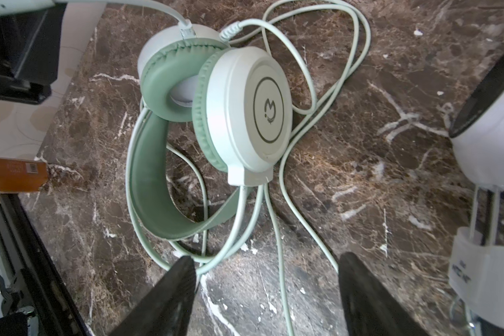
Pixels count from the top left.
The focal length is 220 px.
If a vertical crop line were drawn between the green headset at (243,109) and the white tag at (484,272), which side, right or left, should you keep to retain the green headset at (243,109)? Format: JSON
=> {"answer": "left"}
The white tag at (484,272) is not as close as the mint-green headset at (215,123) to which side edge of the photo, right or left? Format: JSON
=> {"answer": "left"}
